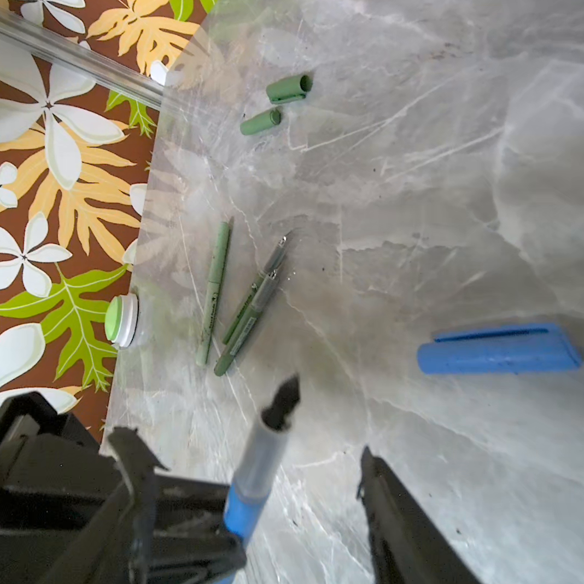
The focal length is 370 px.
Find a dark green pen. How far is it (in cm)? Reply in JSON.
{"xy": [261, 299], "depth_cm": 29.9}
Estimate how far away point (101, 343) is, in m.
0.731
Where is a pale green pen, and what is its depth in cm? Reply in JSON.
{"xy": [217, 264], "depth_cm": 37.3}
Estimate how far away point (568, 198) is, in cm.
14.2
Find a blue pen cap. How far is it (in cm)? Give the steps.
Location: (513, 349)
Opposite edges: (498, 328), (500, 371)
Span in the image = √((500 − 498)² + (371 − 328)²) = 43 px
Actual span ≈ 1.7 cm
Distance = focal length × actual span ÷ span in the image = 370 × 1.7 ÷ 43 = 14.6 cm
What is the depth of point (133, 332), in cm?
61.1
